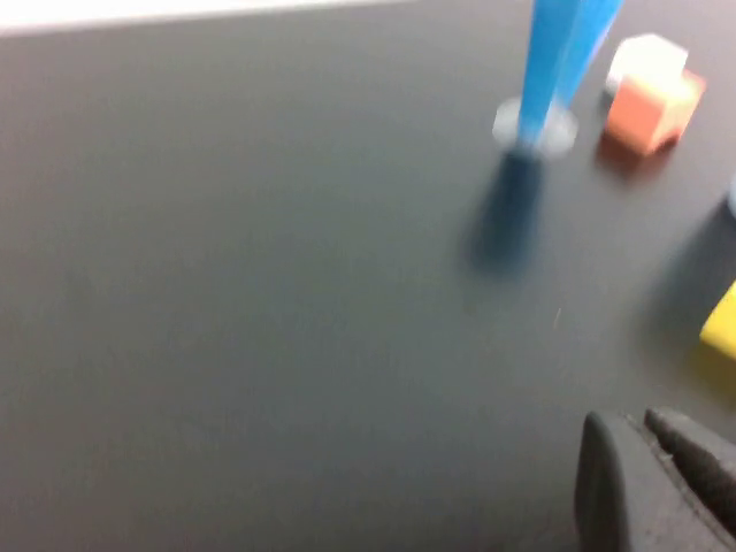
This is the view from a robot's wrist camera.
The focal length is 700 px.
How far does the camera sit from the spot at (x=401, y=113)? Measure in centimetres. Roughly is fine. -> Estimated at 47 centimeters.
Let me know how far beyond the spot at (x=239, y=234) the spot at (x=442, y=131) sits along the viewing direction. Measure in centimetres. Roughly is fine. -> 10 centimeters.
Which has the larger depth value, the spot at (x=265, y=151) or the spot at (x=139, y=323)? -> The farther one is the spot at (x=265, y=151).
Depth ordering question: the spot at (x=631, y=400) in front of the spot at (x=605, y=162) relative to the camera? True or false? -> true
